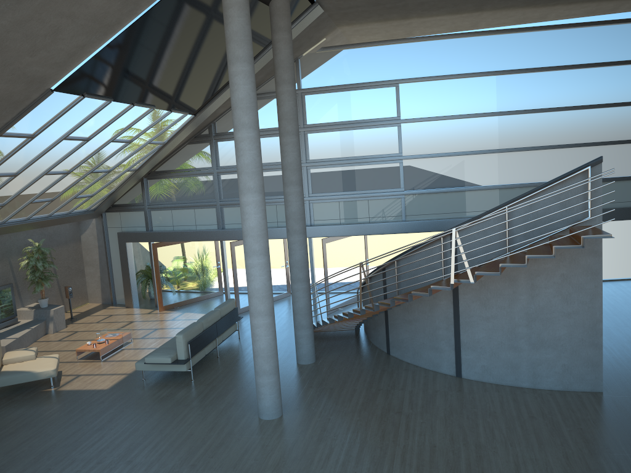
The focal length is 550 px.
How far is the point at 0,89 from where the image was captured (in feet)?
25.1

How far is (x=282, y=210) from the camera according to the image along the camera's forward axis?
1447cm

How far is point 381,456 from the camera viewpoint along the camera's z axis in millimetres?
7102

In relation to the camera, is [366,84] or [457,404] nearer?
[457,404]

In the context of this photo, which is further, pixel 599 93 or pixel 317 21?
pixel 599 93

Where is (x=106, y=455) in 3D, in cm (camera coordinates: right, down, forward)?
(-291, 306, 762)

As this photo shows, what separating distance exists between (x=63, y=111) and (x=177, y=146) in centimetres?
582

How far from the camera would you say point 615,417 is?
7.66m

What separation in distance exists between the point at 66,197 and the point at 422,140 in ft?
29.2

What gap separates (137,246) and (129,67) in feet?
33.4

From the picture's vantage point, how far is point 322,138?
45.8ft

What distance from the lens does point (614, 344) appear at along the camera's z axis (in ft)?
34.4

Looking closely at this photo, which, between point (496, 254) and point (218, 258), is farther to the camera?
point (218, 258)

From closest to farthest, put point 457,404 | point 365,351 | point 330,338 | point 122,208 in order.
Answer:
point 457,404 < point 365,351 < point 330,338 < point 122,208

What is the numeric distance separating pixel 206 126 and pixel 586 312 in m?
10.3

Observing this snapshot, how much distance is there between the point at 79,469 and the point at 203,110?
844 cm

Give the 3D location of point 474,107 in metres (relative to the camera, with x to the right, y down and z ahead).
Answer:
(3.87, -3.15, 13.34)

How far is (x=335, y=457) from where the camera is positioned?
713 centimetres

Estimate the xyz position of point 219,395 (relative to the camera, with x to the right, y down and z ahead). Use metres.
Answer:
(-1.65, 2.74, 9.43)

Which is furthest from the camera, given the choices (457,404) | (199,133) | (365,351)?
(199,133)

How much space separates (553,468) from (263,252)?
468cm

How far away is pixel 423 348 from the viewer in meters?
9.92

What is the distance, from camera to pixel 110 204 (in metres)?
16.1
